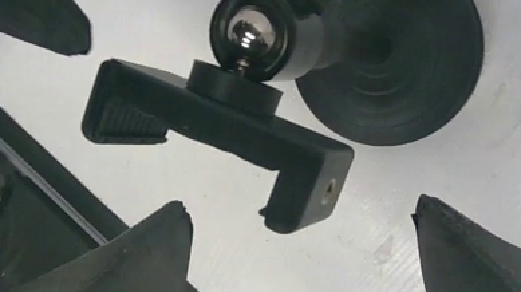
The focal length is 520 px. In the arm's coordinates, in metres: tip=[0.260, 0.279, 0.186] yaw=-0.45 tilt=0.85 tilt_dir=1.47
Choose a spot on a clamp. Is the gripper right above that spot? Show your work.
Clamp: at (218, 129)
Spot straight below the gripper: (302, 208)
Offset right in the picture ≈ -0.016 m
Offset up in the picture ≈ 0.023 m
Picture right, in the arm's axes = (cos(yaw), sin(yaw)) = (cos(-0.45), sin(-0.45)) = (0.900, -0.435)
Picture up, in the arm's axes = (-sin(yaw), cos(yaw)) = (0.435, 0.900)
Move = offset right * picture right + offset up * picture up = -0.016 * (0.900, -0.435) + 0.023 * (0.435, 0.900) = (-0.004, 0.028) m
New position = tip + move = (0.260, 0.279) + (-0.004, 0.028) = (0.256, 0.307) m
Length of the move = sqrt((-0.004)^2 + 0.028^2) = 0.028 m
Lined up (within 0.02 m)? 0.028 >= 0.02, so no
